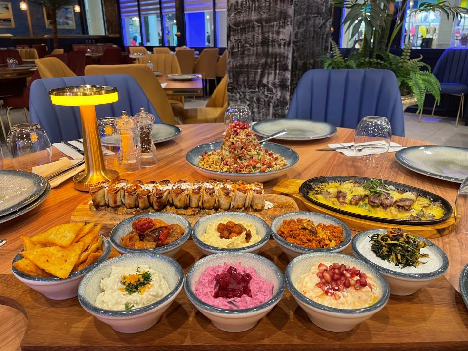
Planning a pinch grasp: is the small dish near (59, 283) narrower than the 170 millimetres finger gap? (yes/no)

yes

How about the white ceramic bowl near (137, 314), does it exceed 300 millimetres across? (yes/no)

no

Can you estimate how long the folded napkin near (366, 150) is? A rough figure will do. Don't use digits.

one hundred eighty-five millimetres

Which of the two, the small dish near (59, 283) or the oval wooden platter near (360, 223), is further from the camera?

the oval wooden platter

